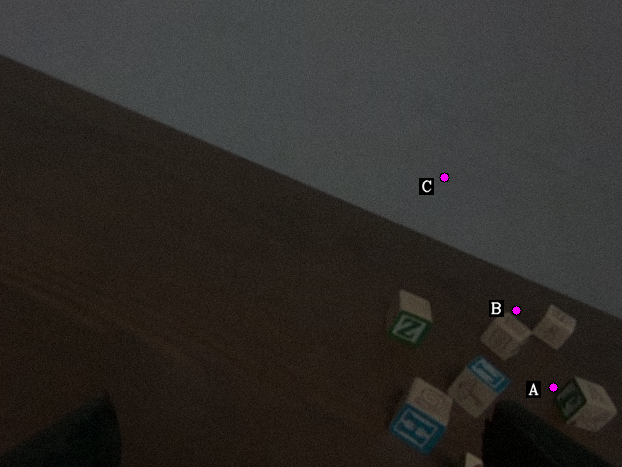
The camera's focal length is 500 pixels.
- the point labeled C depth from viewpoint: 0.60 m
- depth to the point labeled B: 0.55 m
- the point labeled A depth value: 0.45 m
